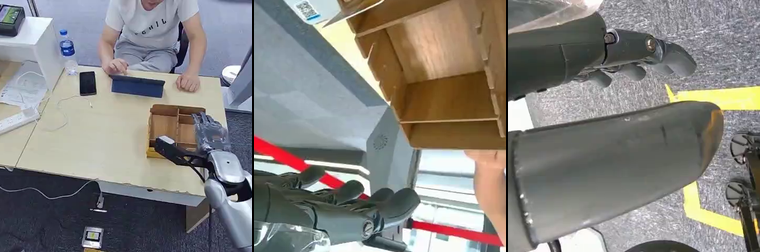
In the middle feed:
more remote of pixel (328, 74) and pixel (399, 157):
pixel (328, 74)
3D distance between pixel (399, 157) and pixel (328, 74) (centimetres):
94
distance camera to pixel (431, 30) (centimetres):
25
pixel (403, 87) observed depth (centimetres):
30
